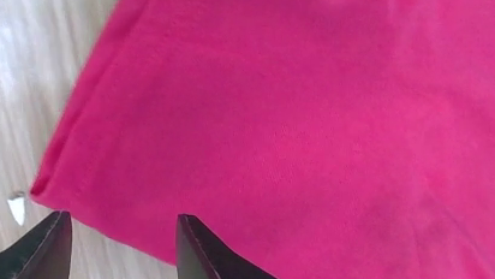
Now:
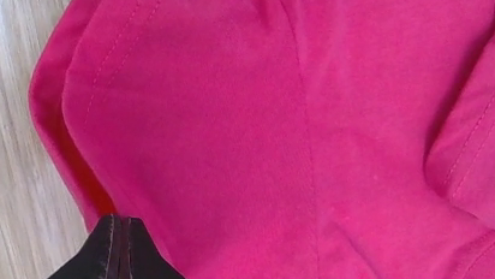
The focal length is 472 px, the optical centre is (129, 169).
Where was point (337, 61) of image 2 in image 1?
[426, 13]
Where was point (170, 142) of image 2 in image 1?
[249, 104]
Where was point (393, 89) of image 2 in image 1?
[491, 43]
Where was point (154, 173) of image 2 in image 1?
[233, 139]
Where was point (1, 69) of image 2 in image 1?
[74, 28]
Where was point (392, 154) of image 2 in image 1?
[493, 117]
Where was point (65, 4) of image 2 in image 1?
out of view
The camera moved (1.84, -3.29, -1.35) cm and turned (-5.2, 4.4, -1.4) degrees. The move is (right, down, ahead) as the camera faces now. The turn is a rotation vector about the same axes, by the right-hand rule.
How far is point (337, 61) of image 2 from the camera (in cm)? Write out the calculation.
Same point in image 1: (426, 13)
Lens distortion: small
With the camera's turn undone = (426, 13) rotated by (5.2, -4.4, 1.4) degrees = (391, -21)
Shift in y = -21 − 61 = -82 px
Pixels from centre = -21 − 169 = -190 px
Depth = (focal length × move down − pixels from centre × move ahead) / shift = (472 × (-3.29) − (-190) × (-1.35)) / (-82) = (-1552.88 − 256.5) / (-82) = -1809.38 / (-82) = 22.1 cm
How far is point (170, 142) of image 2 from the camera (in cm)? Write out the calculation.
Same point in image 1: (249, 104)
Lens distortion: small
With the camera's turn undone = (249, 104) rotated by (5.2, -4.4, 1.4) degrees = (215, 64)
Shift in y = 64 − 142 = -78 px
Pixels from centre = 64 − 169 = -105 px
Depth = (focal length × move down − pixels from centre × move ahead) / shift = (472 × (-3.29) − (-105) × (-1.35)) / (-78) = (-1552.88 − 141.75) / (-78) = -1694.63 / (-78) = 21.7 cm
